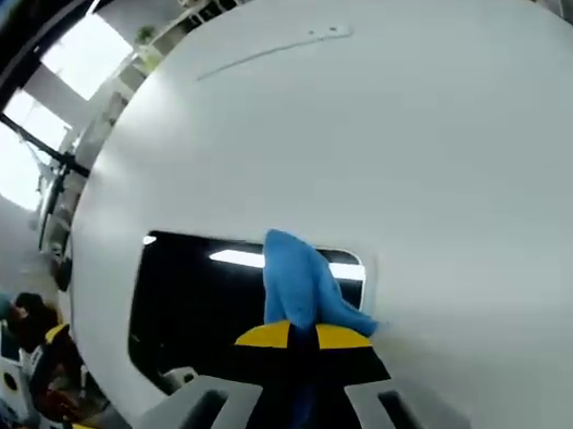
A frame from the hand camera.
What's the camera depth reading for the point at column 328, row 173? Use centimeters.
16.9 cm

In this picture, how far from the camera is the point at column 136, row 78? Use centimeters.
308.8 cm

So how far away from us is the point at column 191, row 168 in this picture? Use centimeters.
24.3 cm

What's the camera depth reading for the point at column 202, row 202? Use centimeters.
21.3 cm

For this image, determine the depth of the point at column 257, row 181. Use centimeters.
19.4 cm

I'd like the distance from the camera to the point at column 426, row 388. Use centimeters.
8.8 cm

How much distance separates the camera from the point at column 270, row 149? Use centimeters.
20.2 cm

What distance separates the point at column 328, row 173 from the point at column 136, row 78? Use centimeters.
483.8 cm

